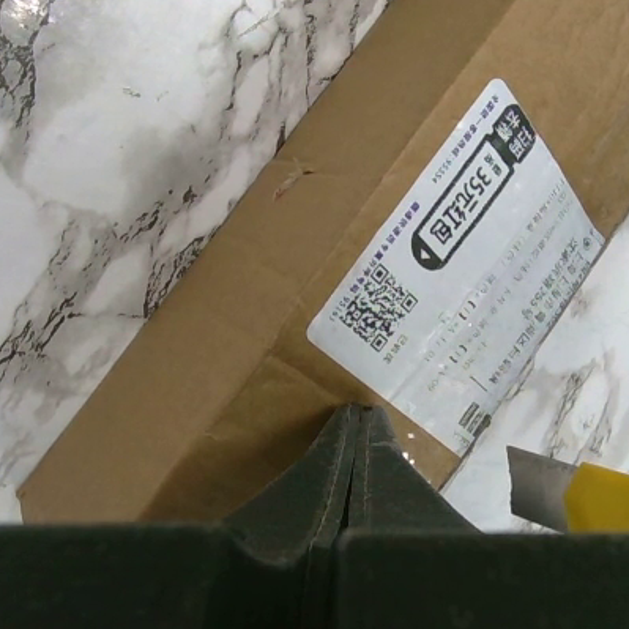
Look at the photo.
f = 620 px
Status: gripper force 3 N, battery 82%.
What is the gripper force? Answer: The gripper force is 3 N.
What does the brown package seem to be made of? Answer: It seems to be made of cardboard.
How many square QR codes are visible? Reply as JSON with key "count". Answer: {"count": 1}
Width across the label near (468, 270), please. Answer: 7.5 cm
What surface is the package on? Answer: A white and grey marble-patterned surface
